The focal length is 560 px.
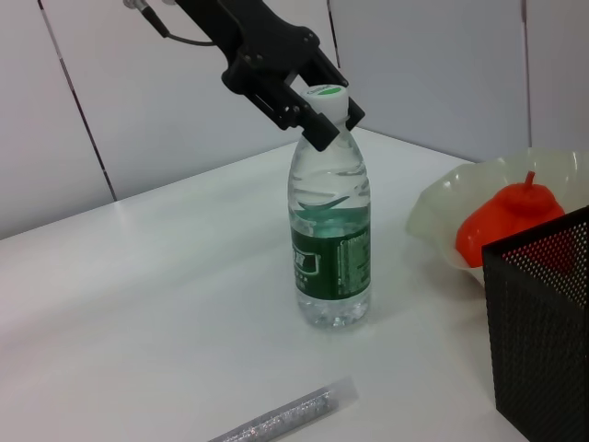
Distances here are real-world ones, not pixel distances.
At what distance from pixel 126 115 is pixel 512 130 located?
0.53 metres

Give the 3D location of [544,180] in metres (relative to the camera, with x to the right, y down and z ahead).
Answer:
(0.222, -0.038, 0.513)

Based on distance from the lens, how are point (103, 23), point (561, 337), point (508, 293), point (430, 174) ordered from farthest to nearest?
point (103, 23), point (430, 174), point (508, 293), point (561, 337)

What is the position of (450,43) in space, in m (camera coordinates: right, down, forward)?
(0.173, -0.207, 0.651)

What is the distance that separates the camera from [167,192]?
823 mm

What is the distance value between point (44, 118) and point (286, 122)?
0.54 meters

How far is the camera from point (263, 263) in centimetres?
55.7

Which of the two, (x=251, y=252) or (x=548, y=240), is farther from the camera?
(x=251, y=252)

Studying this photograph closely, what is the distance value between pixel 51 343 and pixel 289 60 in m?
0.33

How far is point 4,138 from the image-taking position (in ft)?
2.54

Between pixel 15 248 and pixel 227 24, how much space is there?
20.55 inches

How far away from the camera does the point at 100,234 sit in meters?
0.72

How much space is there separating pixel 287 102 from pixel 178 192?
47.9 cm

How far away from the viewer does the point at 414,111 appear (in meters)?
0.77

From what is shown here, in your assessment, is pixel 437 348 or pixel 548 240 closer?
pixel 548 240

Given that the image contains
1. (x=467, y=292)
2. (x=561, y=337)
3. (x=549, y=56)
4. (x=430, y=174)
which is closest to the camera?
(x=561, y=337)

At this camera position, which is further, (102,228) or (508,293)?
(102,228)

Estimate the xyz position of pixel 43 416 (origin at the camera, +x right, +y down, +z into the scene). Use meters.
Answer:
(-0.188, 0.142, 0.412)

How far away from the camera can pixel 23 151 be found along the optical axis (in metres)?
0.79

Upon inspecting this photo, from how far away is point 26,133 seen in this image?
0.78 metres

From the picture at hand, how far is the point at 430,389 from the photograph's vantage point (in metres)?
0.36

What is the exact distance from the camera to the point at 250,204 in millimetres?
712

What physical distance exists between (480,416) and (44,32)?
28.16 inches
